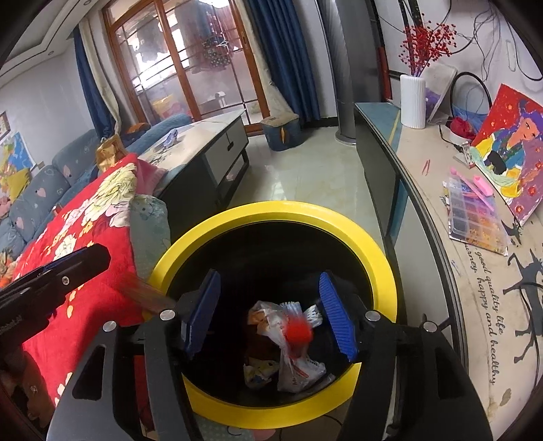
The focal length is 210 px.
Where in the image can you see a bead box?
(475,217)

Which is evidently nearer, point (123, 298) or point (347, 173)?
point (123, 298)

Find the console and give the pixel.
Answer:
(475,288)

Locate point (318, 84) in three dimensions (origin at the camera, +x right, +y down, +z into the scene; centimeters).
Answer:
(42.4, -121.4, 150.3)

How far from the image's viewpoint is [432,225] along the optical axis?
0.28 m

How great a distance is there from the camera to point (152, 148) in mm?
1119

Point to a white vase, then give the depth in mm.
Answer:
(412, 102), 489 mm

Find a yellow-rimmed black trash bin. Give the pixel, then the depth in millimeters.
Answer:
(272,210), 281 millimeters

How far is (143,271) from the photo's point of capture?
0.690 ft

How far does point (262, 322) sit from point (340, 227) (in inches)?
7.45

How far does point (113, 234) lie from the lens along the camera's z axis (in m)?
0.23

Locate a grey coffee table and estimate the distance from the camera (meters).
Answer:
(210,142), 0.953 meters

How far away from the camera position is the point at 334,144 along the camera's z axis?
1485mm

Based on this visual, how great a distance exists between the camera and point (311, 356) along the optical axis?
0.937ft

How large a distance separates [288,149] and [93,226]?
59.43 inches

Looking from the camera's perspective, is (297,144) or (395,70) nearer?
(395,70)

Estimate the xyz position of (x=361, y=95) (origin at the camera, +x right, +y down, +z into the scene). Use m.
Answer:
(0.651, -0.903, 1.175)

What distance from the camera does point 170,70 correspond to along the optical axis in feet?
5.49

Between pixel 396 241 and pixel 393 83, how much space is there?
1269 millimetres

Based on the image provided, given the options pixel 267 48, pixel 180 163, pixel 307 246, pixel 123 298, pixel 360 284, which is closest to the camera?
pixel 123 298

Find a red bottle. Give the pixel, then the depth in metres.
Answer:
(299, 331), 0.298 metres

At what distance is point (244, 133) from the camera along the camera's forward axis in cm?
137.8

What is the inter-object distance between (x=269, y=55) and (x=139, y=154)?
4.245ft
